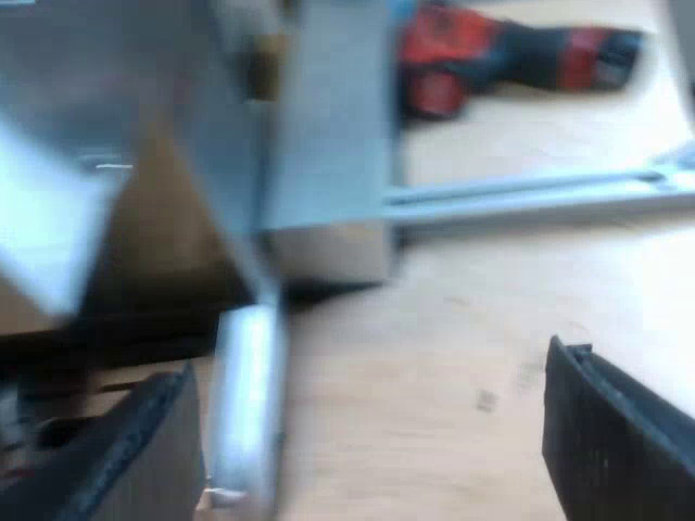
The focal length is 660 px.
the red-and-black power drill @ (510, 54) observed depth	0.545 meters
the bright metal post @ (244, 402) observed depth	0.396 meters
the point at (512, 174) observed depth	0.516 meters
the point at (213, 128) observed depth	0.364 meters
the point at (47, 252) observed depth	0.222 meters
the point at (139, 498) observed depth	0.082 meters
